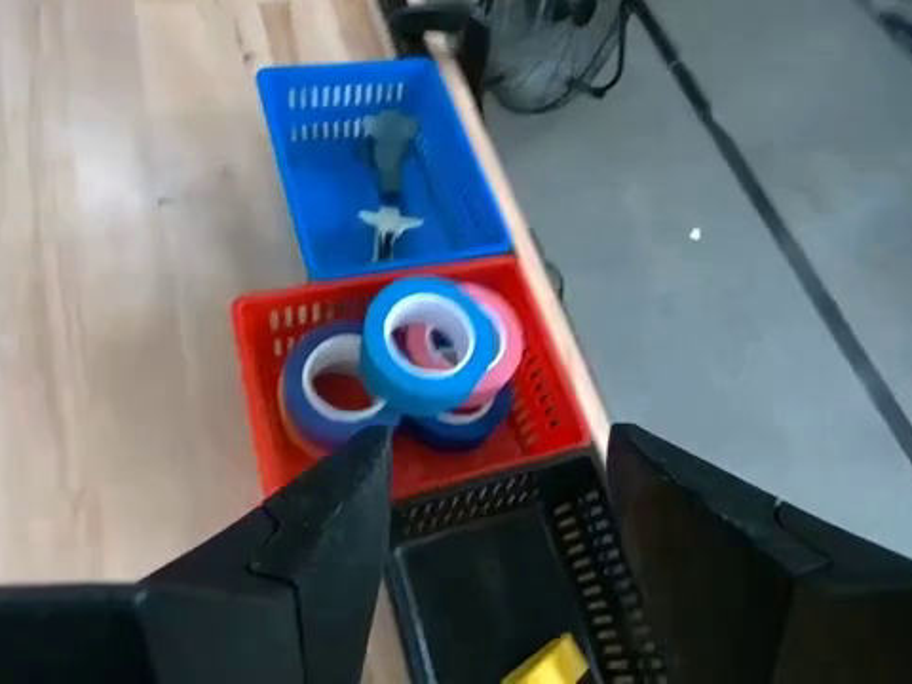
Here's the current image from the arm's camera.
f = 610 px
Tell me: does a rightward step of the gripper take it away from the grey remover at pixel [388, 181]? yes
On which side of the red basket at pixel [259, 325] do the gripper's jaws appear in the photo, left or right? right
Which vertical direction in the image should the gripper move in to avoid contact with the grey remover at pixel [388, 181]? down
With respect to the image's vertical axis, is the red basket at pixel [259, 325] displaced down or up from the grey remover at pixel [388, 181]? down
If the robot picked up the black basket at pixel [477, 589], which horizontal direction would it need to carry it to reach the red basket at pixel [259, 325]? left
